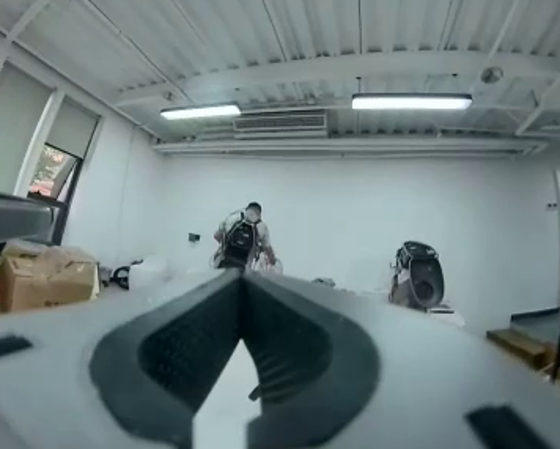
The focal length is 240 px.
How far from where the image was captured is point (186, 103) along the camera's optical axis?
8.681 feet

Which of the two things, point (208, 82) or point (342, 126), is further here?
point (342, 126)

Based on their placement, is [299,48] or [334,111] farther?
[334,111]

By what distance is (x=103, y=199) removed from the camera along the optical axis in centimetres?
305.7

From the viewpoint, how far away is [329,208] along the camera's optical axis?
125.86 inches

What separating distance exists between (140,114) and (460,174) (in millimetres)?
4638

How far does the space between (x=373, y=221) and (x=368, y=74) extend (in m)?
1.825

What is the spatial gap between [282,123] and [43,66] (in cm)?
316.9

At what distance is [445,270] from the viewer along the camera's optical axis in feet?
9.050

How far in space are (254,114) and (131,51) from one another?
161.2 centimetres

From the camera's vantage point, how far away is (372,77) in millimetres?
1994

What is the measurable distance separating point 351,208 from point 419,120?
141.3 cm

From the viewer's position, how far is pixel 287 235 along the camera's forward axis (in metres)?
3.315

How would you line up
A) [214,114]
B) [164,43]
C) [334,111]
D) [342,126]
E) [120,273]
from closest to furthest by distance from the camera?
[164,43] < [214,114] < [334,111] < [342,126] < [120,273]

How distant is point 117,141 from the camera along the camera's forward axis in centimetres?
302.2

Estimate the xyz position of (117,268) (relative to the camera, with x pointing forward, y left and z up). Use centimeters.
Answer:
(349.1, 259.3, -85.4)

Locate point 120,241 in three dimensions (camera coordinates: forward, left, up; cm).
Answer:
(348.0, 255.4, -40.6)

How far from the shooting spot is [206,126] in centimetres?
334.5

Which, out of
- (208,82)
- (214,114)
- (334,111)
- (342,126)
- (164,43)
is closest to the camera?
(164,43)

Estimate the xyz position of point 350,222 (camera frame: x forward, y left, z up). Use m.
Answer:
(3.120, -0.900, 0.000)

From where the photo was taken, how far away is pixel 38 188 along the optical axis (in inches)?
89.84

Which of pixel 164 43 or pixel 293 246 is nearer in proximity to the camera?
pixel 164 43

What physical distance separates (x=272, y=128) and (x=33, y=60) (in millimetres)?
3208
